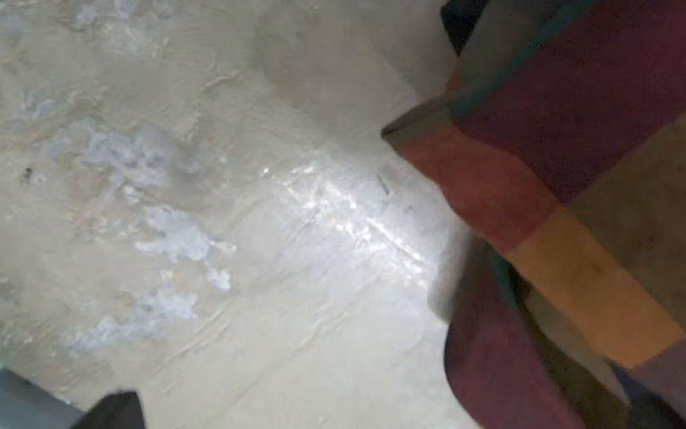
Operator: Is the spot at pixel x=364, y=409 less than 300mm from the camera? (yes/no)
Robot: yes
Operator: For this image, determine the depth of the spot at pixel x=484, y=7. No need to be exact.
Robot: ~118mm
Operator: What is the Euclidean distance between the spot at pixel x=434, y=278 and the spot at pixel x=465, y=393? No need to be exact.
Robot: ~28mm
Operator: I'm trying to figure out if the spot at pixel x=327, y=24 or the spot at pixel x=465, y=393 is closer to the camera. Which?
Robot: the spot at pixel x=327, y=24
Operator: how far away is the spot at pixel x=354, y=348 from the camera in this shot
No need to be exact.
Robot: ~162mm
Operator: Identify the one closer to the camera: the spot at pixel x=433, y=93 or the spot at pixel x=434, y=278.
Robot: the spot at pixel x=433, y=93
